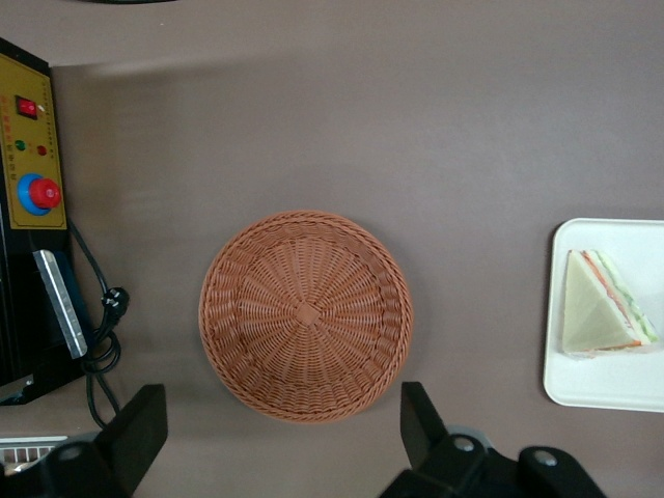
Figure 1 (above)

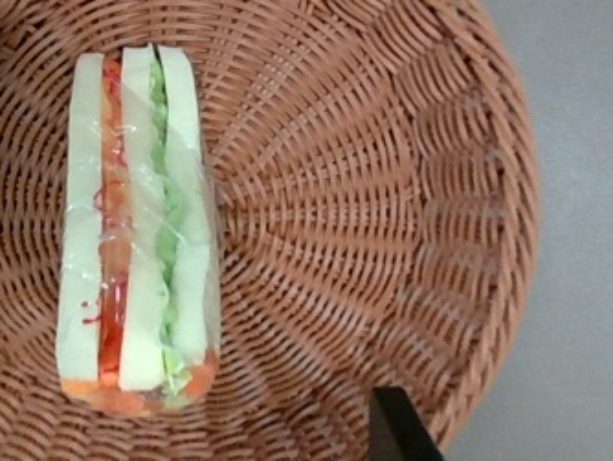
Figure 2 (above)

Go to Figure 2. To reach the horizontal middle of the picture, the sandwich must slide right.
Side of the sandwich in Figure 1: right.
